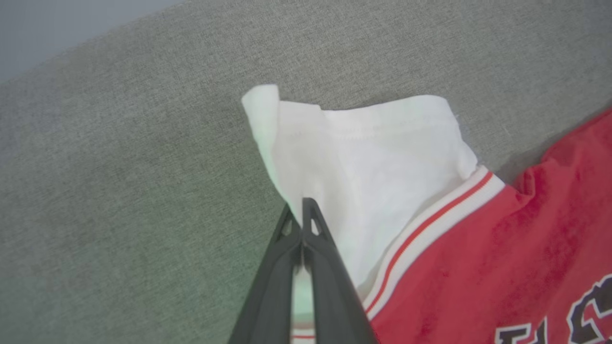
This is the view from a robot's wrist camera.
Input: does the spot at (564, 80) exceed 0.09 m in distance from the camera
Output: yes
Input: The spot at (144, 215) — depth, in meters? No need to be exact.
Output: 0.12 m
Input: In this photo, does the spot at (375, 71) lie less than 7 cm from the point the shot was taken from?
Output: no
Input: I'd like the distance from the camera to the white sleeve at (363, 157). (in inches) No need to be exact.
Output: 5 in
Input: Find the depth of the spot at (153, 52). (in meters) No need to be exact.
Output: 0.13 m
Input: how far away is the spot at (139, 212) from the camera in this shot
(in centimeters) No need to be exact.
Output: 12 cm
